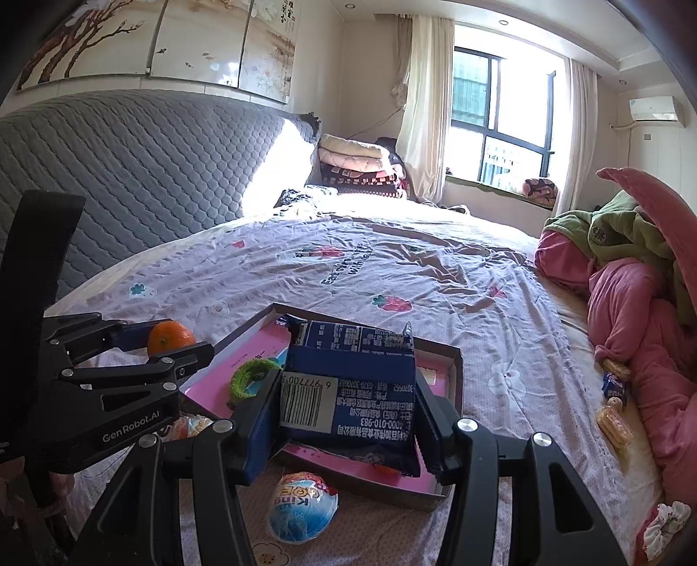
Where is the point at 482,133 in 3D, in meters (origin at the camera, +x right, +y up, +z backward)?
(1.709, 2.140, -2.513)

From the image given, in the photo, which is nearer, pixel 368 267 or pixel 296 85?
pixel 368 267

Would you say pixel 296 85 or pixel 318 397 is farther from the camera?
pixel 296 85

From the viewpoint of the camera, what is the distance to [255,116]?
1.025 m

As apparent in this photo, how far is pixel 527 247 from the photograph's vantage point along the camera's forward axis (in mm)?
987

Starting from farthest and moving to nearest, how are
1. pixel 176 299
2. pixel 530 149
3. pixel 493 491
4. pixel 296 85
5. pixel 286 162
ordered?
pixel 530 149 > pixel 296 85 > pixel 286 162 > pixel 176 299 > pixel 493 491

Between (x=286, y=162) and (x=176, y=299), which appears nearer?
(x=176, y=299)

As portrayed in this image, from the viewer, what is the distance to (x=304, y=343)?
0.343 ft

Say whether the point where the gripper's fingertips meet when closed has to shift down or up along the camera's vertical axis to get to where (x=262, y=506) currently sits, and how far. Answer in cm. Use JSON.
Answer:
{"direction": "down", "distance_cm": 13.9}

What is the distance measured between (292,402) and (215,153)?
1.111 meters

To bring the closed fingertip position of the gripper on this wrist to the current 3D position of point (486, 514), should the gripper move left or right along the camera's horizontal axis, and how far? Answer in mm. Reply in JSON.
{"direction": "right", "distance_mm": 30}

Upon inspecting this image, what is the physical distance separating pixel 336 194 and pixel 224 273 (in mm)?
1204

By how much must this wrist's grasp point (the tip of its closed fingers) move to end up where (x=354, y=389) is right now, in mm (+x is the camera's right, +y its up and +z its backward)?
(2, 5, 35)

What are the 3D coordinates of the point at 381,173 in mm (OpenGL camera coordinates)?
(258, 948, -1751)

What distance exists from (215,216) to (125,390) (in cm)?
101.7

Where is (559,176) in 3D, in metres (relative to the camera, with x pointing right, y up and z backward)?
(2.321, 1.392, -1.949)

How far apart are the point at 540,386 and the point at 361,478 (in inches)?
12.42

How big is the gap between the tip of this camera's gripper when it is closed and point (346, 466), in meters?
0.145

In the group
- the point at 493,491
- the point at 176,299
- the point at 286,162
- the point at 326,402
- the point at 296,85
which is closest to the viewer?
the point at 493,491

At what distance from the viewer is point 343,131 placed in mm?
2377

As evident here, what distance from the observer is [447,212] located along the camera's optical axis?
1429mm

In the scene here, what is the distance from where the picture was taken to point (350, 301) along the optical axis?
500 millimetres

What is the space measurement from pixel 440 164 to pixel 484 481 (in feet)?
8.963

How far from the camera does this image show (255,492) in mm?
187

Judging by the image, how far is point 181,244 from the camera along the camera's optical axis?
69.7 centimetres

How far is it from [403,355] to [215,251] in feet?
2.246

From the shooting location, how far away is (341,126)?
2.360 meters
